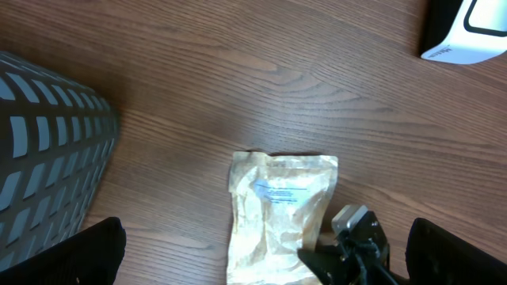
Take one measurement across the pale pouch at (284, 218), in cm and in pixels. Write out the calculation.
Physical size ≈ 12.9 cm
Edge pixels: (233, 217), (321, 220)
Apparent size = √((321 - 233)² + (220 - 217)²) = 88 px
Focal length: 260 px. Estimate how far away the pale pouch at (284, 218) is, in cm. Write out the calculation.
Depth = focal length · physical size / apparent size = 260 · 12.9 / 88 = 38.1 cm
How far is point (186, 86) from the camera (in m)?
0.359
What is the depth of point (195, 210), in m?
0.383
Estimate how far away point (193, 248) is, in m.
0.391
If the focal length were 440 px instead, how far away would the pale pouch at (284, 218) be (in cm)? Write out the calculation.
Depth = focal length · physical size / apparent size = 440 · 12.9 / 88 = 64.5 cm
